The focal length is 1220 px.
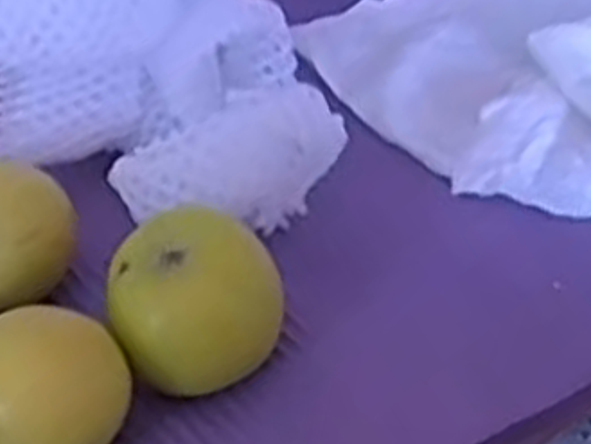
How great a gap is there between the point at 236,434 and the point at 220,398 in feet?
0.06

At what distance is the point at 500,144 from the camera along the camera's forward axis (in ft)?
1.75

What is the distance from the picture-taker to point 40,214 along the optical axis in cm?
47.3

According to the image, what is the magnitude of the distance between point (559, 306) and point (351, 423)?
100 mm

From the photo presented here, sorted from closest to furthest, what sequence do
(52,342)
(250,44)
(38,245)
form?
(52,342) < (38,245) < (250,44)

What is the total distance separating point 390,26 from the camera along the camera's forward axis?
0.61m

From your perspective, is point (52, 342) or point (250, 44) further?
point (250, 44)

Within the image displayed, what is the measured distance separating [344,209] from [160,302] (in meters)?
0.12

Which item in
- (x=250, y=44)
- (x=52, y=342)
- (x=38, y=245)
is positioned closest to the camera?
(x=52, y=342)

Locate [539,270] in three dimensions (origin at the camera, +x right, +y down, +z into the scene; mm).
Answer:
(99, 20, 490)

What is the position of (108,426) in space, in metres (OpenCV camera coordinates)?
(-0.063, 0.070, 0.422)

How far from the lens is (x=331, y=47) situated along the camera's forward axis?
60.5cm

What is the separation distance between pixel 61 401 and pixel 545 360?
18.0 cm

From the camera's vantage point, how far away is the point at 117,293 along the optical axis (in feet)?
1.43

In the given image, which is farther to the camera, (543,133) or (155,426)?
(543,133)

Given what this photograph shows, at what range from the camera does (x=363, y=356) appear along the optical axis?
46.4cm

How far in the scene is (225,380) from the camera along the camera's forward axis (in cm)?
44.1

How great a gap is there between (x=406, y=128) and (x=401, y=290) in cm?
9.7

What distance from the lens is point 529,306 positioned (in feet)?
1.57

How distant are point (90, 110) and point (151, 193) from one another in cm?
6.5

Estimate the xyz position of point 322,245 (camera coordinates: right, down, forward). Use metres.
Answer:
(0.011, 0.010, 0.510)

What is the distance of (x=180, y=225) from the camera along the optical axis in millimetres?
447
